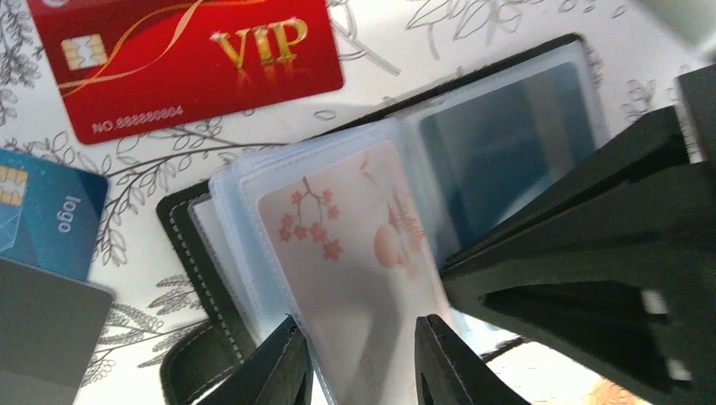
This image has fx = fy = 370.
[request] If this photo were rotated 90 degrees clockwise, would the blue card at 53,194 be below or above the red VIP card at 162,63?
[reply] Above.
[request] In top-left-origin pixel coordinates, would checking whether the y of the pale blossom card at 339,217 is below the y of the red VIP card at 162,63 numerically return true?
[reply] No.
[request] Tapping the blue card at 53,194 on its left side as the camera sees it: will that move the blue card at 53,194 away from the pale blossom card at 339,217?
[reply] No.
[request] In standard image coordinates, is the x value of the red VIP card at 162,63 less than half the image width?
[reply] Yes.
